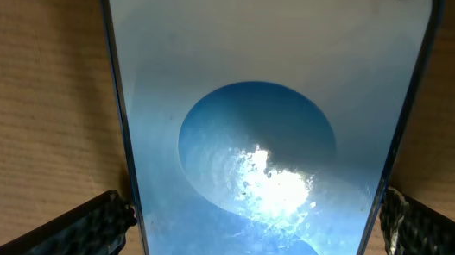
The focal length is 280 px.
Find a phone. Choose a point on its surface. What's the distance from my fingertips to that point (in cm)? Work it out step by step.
Where the fingertips would meet: pixel (254, 209), depth ~ 9.5 cm
Phone: pixel (268, 46), depth ~ 6.8 cm
Ahead = object depth - fingertip depth = 6.8 - 9.5 = -2.7 cm
Right of the fingertips ~ 0.4 cm
Down from the fingertips ~ -4.9 cm
Distance = sqrt(ahead**2 + right**2 + down**2) = sqrt((-2.7)**2 + 0.4**2 + (-4.9)**2) = 5.6 cm
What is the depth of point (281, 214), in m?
0.09
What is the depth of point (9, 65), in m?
0.08
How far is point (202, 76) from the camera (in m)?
0.07
